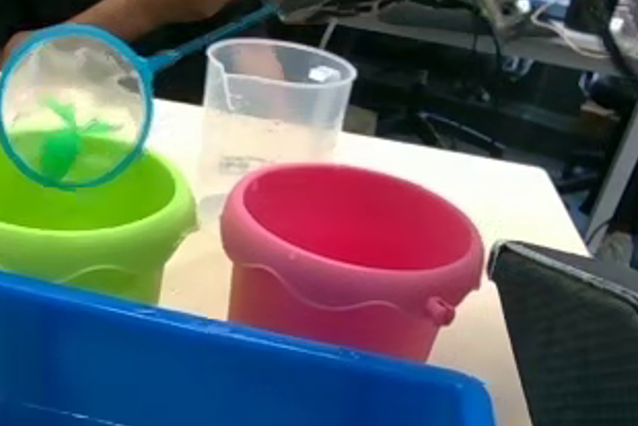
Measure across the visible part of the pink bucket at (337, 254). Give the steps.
Actual size ≈ 10.2 cm
Edge pixels: (224, 230), (477, 284)
Size in pixels = √((477 − 224)² + (284 − 230)²) = 259 px
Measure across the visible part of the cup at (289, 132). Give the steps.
Actual size ≈ 7.6 cm
Edge pixels: (204, 126), (337, 136)
Size in pixels = √((337 − 204)² + (136 − 126)²) = 133 px
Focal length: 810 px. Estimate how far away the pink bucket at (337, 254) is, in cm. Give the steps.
Depth = focal length × actual size / size in pixels = 810 × 10.2 / 259 = 31.9 cm
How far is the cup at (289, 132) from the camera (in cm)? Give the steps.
Depth = focal length × actual size / size in pixels = 810 × 7.6 / 133 = 46.3 cm
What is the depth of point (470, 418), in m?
0.245
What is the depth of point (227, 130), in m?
0.463
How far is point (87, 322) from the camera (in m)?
0.285
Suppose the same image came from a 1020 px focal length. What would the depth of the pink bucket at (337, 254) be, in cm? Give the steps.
Depth = focal length × actual size / size in pixels = 1020 × 10.2 / 259 = 40.2 cm
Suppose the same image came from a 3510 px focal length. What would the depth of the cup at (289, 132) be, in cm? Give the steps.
Depth = focal length × actual size / size in pixels = 3510 × 7.6 / 133 = 200.6 cm
